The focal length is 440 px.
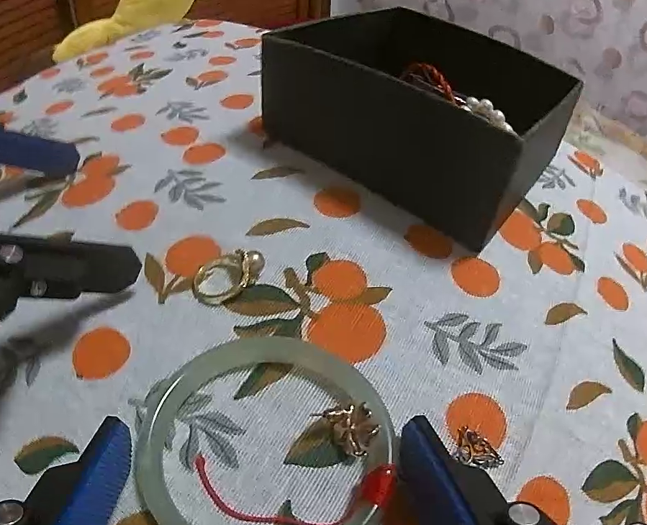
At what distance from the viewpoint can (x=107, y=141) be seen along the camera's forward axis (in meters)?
0.223

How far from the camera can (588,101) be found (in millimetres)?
1634

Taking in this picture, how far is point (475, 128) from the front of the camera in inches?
5.81

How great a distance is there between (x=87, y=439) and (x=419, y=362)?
108mm

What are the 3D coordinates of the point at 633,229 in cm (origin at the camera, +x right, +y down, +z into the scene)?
(18.3, -2.5, 21.4)

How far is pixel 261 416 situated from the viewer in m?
0.124

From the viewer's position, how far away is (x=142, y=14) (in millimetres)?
494

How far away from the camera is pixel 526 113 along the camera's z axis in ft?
0.779

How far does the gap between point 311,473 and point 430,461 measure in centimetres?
3.5

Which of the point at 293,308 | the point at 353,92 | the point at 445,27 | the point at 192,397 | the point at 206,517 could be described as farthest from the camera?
the point at 445,27

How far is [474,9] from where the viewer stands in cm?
171.6

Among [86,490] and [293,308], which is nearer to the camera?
[86,490]

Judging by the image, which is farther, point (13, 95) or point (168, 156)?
point (13, 95)

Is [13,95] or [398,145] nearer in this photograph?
[398,145]

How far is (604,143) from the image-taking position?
949mm

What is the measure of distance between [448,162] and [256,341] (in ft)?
0.322

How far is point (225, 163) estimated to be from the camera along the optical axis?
210 millimetres

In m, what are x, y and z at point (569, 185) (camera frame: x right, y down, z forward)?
(0.146, -0.049, 0.232)

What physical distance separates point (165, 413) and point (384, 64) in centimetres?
25.8

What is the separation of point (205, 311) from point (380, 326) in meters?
0.060

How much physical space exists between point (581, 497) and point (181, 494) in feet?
0.408

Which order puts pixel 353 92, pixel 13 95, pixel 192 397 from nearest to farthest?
pixel 192 397 → pixel 353 92 → pixel 13 95

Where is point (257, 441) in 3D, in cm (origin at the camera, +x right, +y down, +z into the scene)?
(-1.8, 5.1, 11.8)
